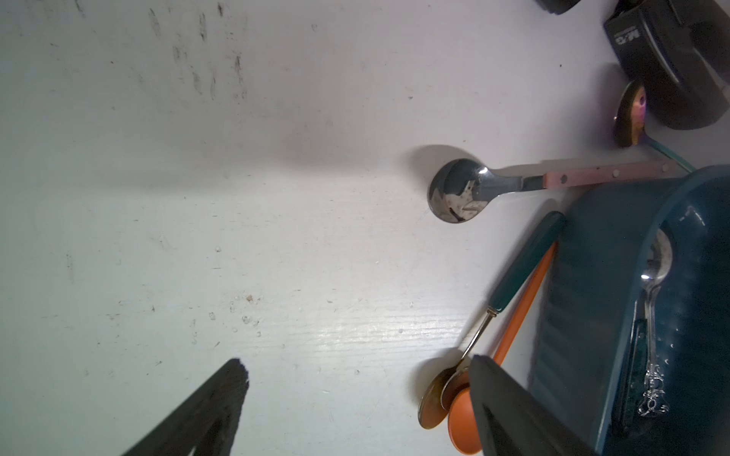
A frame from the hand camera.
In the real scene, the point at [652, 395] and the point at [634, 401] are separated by 18 millimetres, point to point.
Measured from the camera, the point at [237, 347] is 183 millimetres away.
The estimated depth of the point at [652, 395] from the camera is 236 millimetres.
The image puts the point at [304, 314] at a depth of 185 millimetres.
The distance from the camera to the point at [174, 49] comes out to 148 millimetres.
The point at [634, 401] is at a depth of 235 millimetres.
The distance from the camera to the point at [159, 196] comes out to 160 millimetres.
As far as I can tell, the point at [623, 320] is 149 millimetres from the camera.
